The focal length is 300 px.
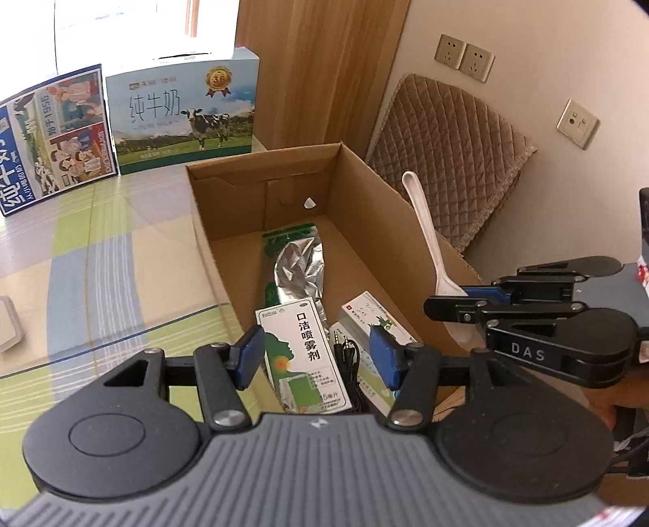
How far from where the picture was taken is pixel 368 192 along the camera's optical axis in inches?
14.45

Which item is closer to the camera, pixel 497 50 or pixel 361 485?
pixel 361 485

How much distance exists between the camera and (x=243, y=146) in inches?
22.03

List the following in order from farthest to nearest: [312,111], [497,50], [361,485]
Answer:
[312,111] → [497,50] → [361,485]

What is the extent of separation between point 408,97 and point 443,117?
127mm

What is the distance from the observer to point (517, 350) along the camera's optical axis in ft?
0.416

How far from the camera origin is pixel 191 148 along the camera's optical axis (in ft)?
1.667

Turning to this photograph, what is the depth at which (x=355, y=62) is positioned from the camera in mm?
703

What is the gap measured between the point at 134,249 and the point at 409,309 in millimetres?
381

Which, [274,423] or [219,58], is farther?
[219,58]

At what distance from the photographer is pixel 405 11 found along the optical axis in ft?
2.053

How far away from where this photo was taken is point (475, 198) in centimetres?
64.1

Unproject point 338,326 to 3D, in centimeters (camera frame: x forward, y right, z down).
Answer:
(32.1, 2.0, 7.2)

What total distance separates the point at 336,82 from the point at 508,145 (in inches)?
18.63

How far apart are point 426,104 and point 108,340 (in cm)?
83.2

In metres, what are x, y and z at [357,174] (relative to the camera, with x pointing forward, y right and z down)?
(0.373, 0.048, -0.108)

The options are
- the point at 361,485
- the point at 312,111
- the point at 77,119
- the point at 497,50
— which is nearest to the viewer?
the point at 361,485

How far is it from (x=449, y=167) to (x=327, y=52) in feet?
1.392

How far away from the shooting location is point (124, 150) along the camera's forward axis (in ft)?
1.442

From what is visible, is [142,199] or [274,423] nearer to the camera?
[274,423]

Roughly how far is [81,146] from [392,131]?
2.519 feet

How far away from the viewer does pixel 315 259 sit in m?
0.372

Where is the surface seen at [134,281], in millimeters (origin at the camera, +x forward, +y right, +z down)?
(339, -241, 29)
